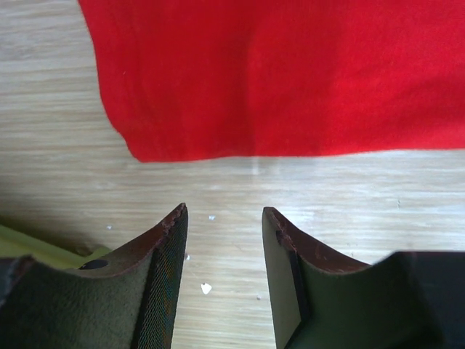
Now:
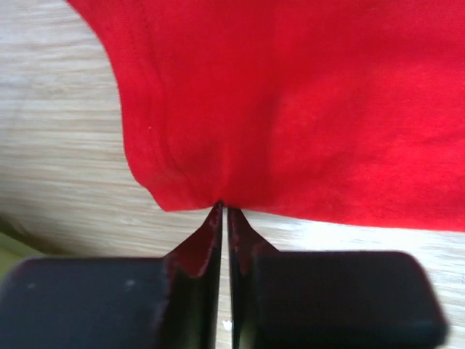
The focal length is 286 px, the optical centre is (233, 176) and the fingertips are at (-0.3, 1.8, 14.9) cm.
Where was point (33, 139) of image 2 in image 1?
[3, 104]
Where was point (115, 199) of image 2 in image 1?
[89, 163]
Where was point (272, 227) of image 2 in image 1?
[239, 173]
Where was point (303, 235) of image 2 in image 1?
[268, 178]
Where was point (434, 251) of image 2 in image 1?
[374, 179]
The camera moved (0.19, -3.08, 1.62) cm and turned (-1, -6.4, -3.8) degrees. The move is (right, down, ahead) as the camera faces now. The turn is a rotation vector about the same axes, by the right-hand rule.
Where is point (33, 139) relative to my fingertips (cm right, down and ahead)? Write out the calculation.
Match in image 1: (3, 104)
Lens distortion: small
With the camera's turn undone = (3, 104) rotated by (1, 6.4, 3.8) degrees = (55, 91)
Shift in y = 91 - 139 = -48 px
Pixels from centre = 91 - 176 = -85 px
Depth = (focal length * move down - pixels from centre * move ahead) / shift = (286 * (-3.08) - (-85) * 1.62) / (-48) = (-880.88 - (-137.7)) / (-48) = -743.18 / (-48) = 15.5 cm
Right of the camera: about -11.0 cm
Down from the camera: about -2.0 cm
Offset = (right, down, depth) - fingertips = (-11.0, -2.0, 15.5) - (-0.3, 1.8, 14.9) = (-10.7, -3.8, 0.6) cm
Between the fingers? no
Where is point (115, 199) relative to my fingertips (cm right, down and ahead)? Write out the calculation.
Match in image 1: (89, 163)
Lens distortion: small
With the camera's turn undone = (89, 163) rotated by (1, 6.4, 3.8) degrees = (128, 151)
Shift in y = 151 - 199 = -48 px
Pixels from centre = 151 - 176 = -25 px
Depth = (focal length * move down - pixels from centre * move ahead) / shift = (286 * (-3.08) - (-25) * 1.62) / (-48) = (-880.88 - (-40.5)) / (-48) = -840.38 / (-48) = 17.5 cm
Right of the camera = (x - centre x) * depth / focal length = (115 - 233) * 17.5 / 286 = -7.2 cm
Down from the camera = (y - centre y) * depth / focal length = (199 - 176) * 17.5 / 286 = 1.4 cm
Offset = (right, down, depth) - fingertips = (-7.2, 1.4, 17.5) - (-0.3, 1.8, 14.9) = (-6.9, -0.4, 2.6) cm
Between the fingers? no
